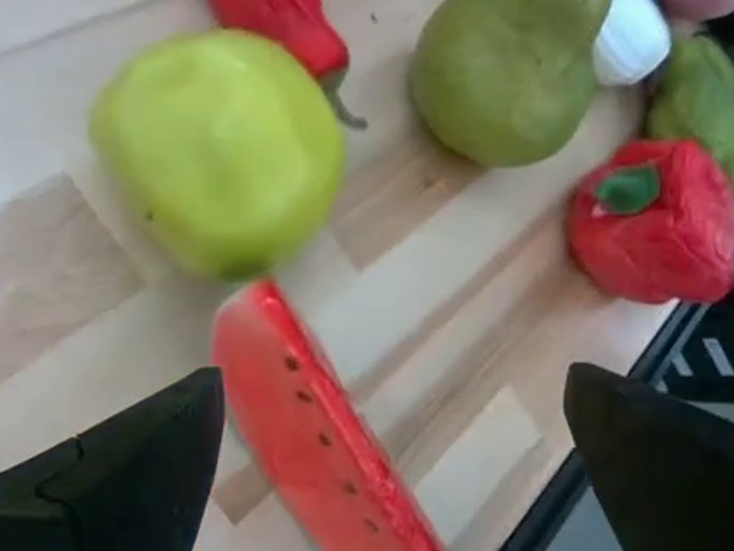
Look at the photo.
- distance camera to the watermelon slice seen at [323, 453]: 6 inches.
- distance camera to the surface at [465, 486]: 10 inches.
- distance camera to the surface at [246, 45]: 6 inches.
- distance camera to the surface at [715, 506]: 3 inches.
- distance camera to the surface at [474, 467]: 10 inches.
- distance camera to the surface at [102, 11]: 8 inches.
